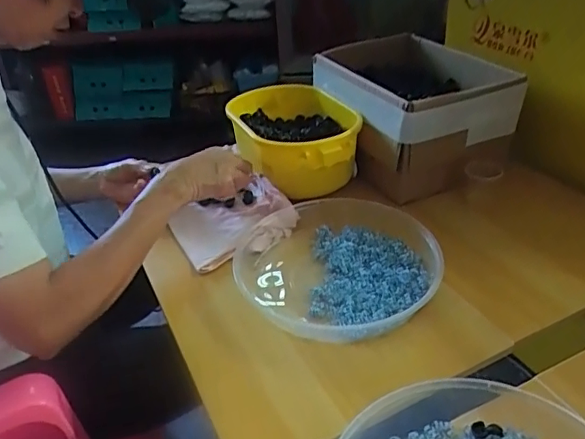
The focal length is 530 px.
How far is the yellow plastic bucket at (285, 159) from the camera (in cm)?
84.6
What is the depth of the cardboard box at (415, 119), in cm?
83.6
